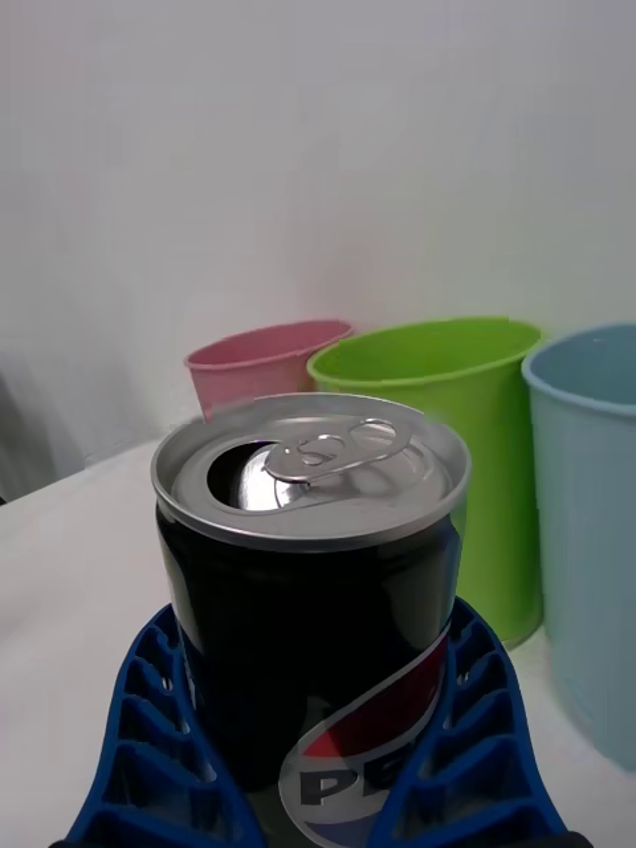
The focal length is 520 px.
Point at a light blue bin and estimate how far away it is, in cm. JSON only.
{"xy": [583, 402], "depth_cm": 23.0}
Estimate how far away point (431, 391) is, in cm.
30.3
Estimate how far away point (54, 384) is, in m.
1.342
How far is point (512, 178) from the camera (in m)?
0.370
